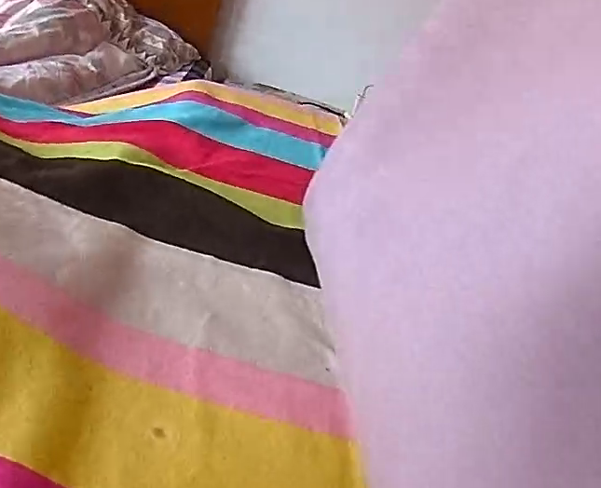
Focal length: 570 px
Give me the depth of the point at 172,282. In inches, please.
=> about 7.9 inches
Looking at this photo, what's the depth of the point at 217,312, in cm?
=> about 19.6 centimeters
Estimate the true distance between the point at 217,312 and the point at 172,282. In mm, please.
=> about 20 millimeters
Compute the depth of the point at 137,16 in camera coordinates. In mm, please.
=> about 1341 millimeters
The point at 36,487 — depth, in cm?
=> about 11.0 centimeters
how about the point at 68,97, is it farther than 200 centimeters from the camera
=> no
